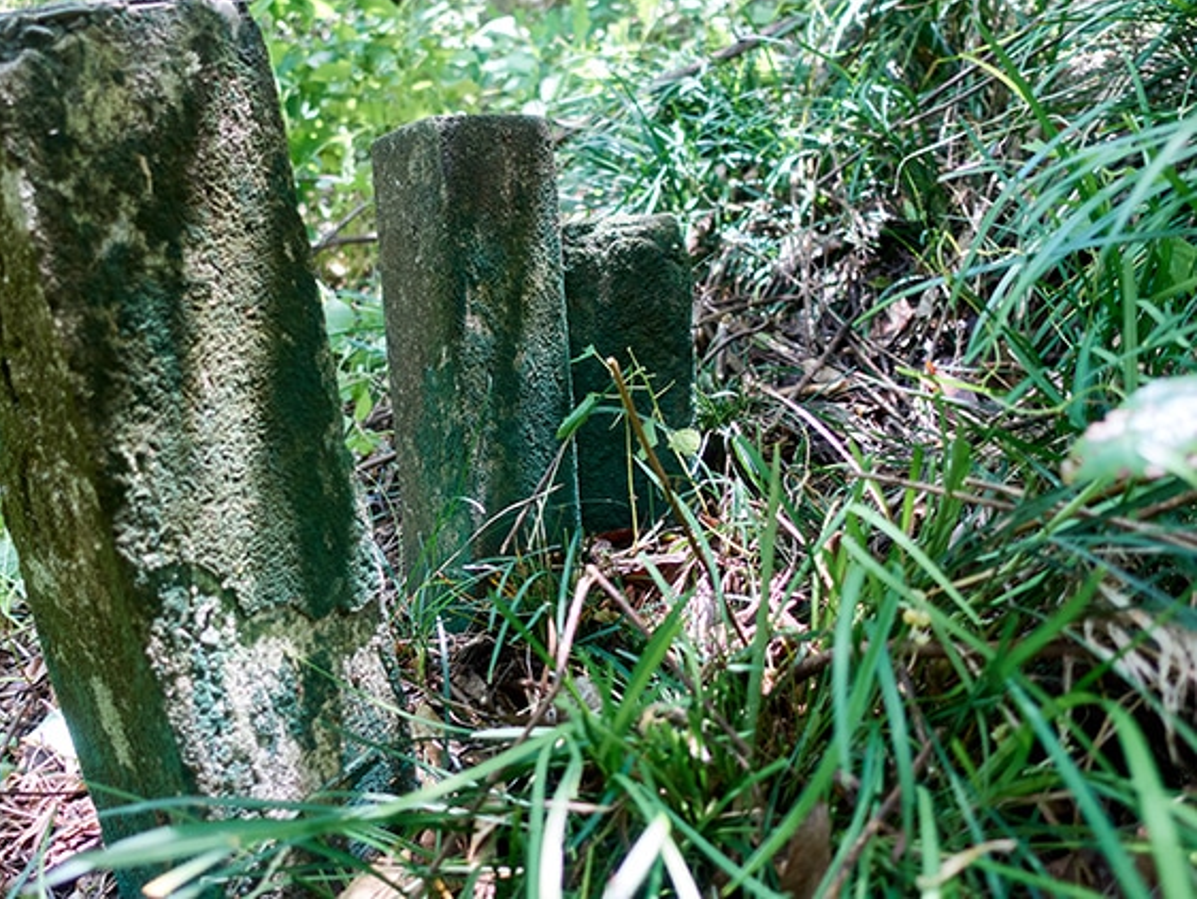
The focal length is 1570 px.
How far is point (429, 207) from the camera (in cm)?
138.1
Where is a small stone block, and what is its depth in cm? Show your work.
Location: (476, 333)
Edges: (467, 120), (484, 554)
Span in the image = sqrt((484 - 467)^2 + (554 - 120)^2) = 434 px
True span: about 39.2 cm
Depth = focal length * true span / span in the image = 1570 * 39.2 / 434 = 141.8 cm
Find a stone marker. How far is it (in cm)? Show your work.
Location: (156, 390)
Edges: (60, 7), (258, 793)
Span in the image = sqrt((258 - 60)^2 + (793 - 7)^2) = 811 px
True span: about 53.5 cm
Depth = focal length * true span / span in the image = 1570 * 53.5 / 811 = 103.6 cm
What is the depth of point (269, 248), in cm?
106.7
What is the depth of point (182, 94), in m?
1.007
